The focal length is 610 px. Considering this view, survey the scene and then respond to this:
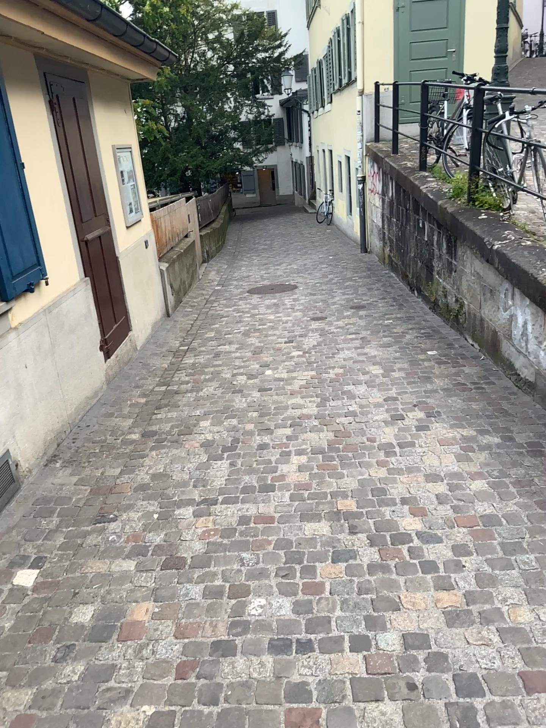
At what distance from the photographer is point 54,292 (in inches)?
156

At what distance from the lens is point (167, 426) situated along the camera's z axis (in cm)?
398

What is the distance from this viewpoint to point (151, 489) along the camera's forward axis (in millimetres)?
3170

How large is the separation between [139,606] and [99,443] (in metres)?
1.67

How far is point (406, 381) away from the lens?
14.2 feet

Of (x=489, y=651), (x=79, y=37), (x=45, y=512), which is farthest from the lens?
(x=79, y=37)

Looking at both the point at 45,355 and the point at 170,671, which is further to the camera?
the point at 45,355

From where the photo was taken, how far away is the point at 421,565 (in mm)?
2365

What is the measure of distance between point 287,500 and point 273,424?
967mm

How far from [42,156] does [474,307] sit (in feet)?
10.7

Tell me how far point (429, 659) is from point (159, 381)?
3391mm

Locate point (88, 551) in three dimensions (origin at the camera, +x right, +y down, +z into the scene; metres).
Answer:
(-0.80, 0.86, 2.65)

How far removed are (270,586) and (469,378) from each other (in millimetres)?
2510

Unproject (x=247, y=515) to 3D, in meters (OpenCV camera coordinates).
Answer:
(-0.11, 0.74, 2.84)

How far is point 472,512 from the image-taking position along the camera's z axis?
8.84 feet

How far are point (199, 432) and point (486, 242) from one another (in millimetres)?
2445

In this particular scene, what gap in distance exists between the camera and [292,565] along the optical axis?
2.44m

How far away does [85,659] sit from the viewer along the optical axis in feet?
6.66

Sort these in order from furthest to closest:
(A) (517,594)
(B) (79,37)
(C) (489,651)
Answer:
1. (B) (79,37)
2. (A) (517,594)
3. (C) (489,651)

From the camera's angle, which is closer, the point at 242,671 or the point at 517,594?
the point at 242,671

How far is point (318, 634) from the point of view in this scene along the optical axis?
2061 millimetres

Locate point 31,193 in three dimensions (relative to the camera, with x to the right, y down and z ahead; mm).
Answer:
(-1466, -992, 3697)

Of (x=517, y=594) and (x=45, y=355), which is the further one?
(x=45, y=355)
